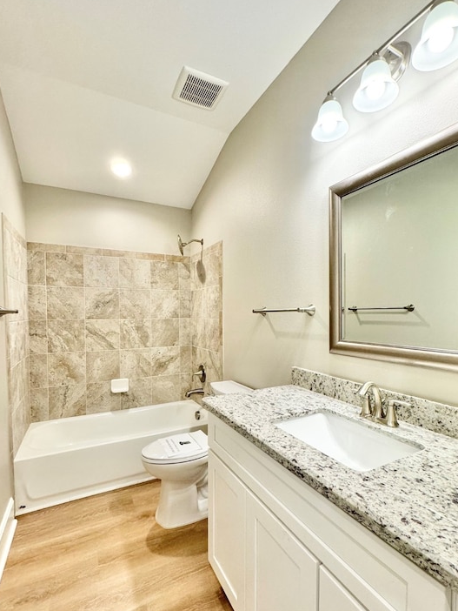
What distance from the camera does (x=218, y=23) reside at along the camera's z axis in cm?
153

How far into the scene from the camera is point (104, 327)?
2.77m

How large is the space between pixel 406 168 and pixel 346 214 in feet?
0.93

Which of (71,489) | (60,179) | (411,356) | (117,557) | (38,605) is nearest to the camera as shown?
(411,356)

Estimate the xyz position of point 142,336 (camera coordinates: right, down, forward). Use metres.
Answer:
(-0.86, 0.33, 2.93)

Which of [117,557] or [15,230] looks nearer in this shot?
[117,557]

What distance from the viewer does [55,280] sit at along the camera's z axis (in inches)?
103

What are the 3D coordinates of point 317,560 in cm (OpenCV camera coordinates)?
(22, 62, 66)

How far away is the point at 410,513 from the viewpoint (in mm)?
517

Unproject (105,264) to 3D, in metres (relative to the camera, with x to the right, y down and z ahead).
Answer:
(-1.15, -0.37, 2.80)

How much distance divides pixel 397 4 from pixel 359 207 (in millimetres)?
709

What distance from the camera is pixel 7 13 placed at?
151cm

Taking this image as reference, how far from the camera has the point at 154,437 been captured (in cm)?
225

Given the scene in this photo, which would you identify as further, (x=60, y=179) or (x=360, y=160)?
(x=60, y=179)

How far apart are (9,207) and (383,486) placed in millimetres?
2458

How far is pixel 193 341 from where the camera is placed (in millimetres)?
3097

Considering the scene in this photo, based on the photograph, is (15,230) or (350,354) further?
(15,230)

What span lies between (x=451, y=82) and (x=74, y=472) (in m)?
2.81

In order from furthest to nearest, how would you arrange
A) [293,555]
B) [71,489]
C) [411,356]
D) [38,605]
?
1. [71,489]
2. [38,605]
3. [411,356]
4. [293,555]

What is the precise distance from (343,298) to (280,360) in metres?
0.59

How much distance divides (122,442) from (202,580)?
111 cm

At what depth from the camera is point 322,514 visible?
25.9 inches

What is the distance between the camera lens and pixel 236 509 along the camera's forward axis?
1.04 metres
